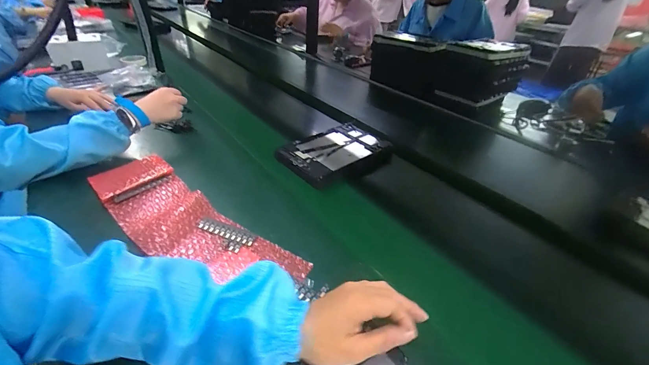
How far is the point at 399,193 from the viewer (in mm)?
618

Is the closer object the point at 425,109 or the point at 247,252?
the point at 247,252

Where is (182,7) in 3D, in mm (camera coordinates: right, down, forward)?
(-1153, -1421, 2375)

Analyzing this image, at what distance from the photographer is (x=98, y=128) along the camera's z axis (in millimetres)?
552

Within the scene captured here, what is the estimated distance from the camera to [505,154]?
83.8cm

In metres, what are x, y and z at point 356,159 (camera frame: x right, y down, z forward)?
(0.066, -0.047, 0.611)

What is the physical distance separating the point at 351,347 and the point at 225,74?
4.449 feet

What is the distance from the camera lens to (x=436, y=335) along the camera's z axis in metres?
0.348

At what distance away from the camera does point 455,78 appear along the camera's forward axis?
1.088 meters

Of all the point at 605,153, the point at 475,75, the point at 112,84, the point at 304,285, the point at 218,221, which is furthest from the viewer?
the point at 475,75

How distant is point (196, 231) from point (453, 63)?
95.7cm

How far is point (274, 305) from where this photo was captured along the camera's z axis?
0.944 feet

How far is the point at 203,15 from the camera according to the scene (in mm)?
2267

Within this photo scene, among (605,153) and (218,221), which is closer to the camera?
(218,221)

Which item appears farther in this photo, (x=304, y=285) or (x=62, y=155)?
(x=62, y=155)

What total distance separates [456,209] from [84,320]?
22.74 inches

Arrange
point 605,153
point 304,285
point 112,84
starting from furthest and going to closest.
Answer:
point 112,84 → point 605,153 → point 304,285

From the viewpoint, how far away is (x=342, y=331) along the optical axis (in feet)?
0.881

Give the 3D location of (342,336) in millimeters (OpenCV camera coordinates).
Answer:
(17, 141, 268)

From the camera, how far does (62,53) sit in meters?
0.942

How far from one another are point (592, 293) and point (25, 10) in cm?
222.0

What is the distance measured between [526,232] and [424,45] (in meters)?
0.655

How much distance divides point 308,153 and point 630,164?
81.4cm
